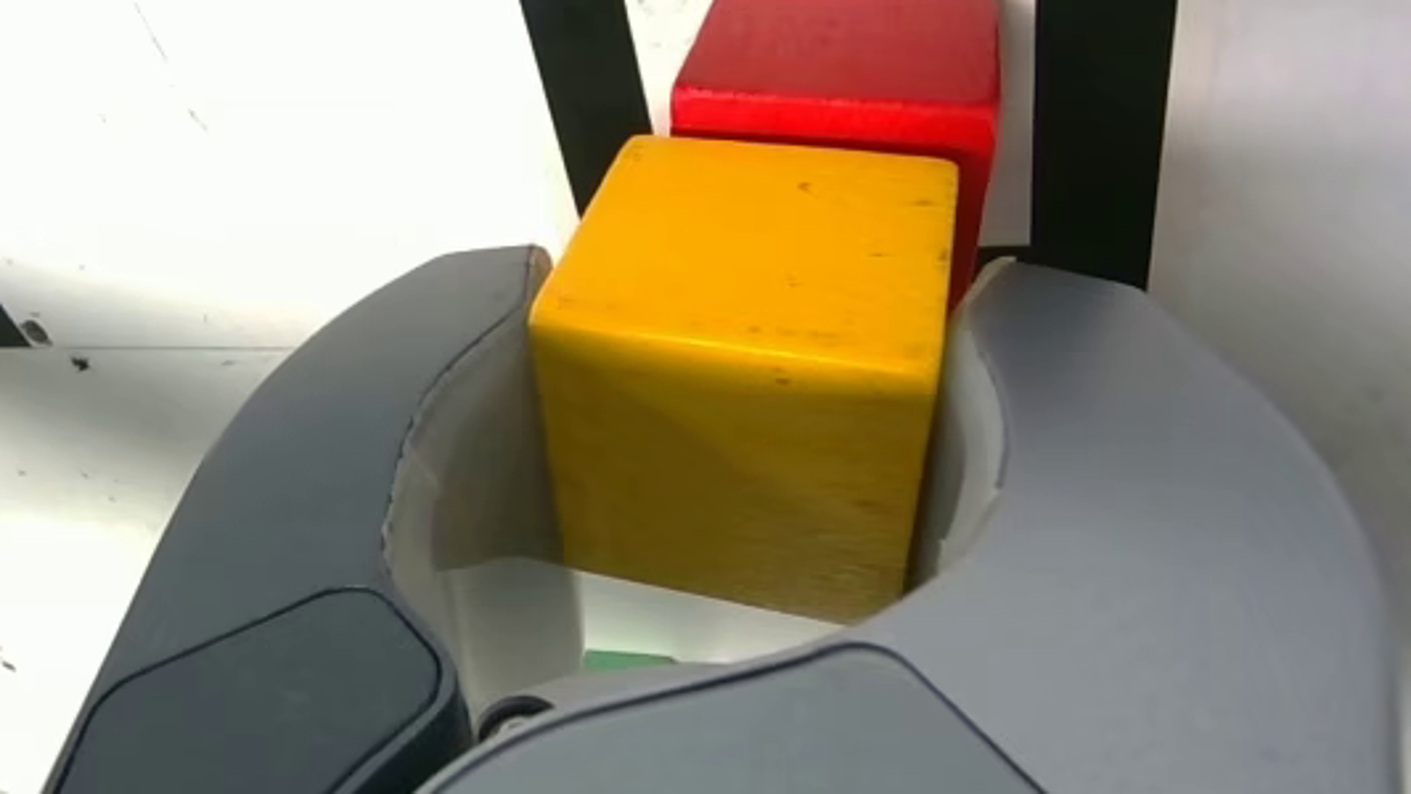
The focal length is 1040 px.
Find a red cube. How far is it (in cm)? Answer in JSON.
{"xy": [885, 67], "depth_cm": 13.2}
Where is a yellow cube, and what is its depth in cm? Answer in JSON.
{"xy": [737, 324], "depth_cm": 9.9}
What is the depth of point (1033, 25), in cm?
15.1
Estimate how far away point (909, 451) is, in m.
0.10
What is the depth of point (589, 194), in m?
0.20
